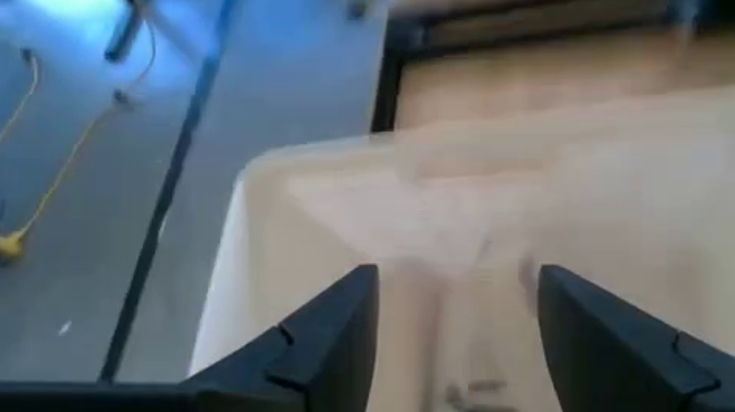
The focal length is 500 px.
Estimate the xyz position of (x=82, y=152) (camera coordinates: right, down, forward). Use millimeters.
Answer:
(-1384, -261, 2519)

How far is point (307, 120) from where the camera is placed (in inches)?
80.34

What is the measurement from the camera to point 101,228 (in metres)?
2.21

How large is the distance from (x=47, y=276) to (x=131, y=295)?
1.691 ft

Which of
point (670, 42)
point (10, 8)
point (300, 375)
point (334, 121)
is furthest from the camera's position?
point (10, 8)

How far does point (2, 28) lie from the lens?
347.5 centimetres

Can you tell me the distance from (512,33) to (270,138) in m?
1.61

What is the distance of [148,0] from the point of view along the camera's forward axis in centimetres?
296.9

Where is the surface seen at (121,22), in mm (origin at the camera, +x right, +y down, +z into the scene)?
(-1410, -1058, 2952)

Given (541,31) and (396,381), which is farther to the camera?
(541,31)

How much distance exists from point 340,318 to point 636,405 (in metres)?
0.04

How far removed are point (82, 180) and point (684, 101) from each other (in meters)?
2.64

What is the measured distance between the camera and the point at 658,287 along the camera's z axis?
39.4 centimetres

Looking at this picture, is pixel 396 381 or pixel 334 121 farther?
pixel 334 121

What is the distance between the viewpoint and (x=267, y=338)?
7.4 cm

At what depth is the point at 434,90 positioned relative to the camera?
1.910ft

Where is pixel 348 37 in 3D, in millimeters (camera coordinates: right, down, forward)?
(-81, -730, 2180)

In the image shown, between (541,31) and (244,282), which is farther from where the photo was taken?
(541,31)

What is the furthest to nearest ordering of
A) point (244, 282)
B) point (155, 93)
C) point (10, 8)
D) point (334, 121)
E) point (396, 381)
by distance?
point (10, 8)
point (155, 93)
point (334, 121)
point (396, 381)
point (244, 282)

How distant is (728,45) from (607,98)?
0.12 m

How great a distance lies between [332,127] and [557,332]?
1.92 m

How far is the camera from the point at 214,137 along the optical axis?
220.6cm

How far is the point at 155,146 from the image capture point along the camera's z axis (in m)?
2.33
